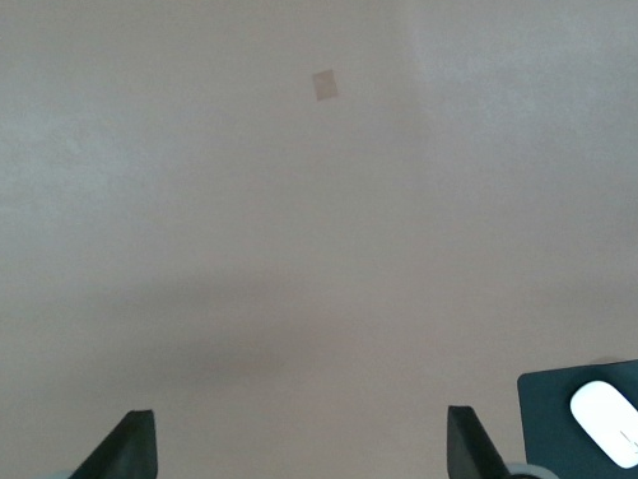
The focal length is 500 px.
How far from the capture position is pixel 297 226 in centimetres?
55.8

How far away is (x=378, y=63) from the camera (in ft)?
1.738

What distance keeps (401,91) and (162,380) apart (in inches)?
17.05

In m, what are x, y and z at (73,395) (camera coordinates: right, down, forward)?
(-0.296, 0.188, 0.603)

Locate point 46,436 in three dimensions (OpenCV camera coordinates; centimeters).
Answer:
(-33.2, 24.0, 61.2)

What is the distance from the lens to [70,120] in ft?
1.845

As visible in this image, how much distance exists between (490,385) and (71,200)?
52.7cm

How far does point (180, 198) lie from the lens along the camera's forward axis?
22.22 inches

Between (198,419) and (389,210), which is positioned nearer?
(389,210)

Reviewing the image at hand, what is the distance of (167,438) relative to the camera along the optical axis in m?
0.601

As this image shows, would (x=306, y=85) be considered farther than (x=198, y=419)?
No

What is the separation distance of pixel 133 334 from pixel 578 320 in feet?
1.685

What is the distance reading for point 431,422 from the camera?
573 millimetres

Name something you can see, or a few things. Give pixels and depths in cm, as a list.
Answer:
- mouse (614,423): 53.5 cm

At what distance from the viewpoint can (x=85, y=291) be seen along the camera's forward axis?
0.586m

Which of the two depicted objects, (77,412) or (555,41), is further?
(77,412)

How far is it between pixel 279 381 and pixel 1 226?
0.372 meters

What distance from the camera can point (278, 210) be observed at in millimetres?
558
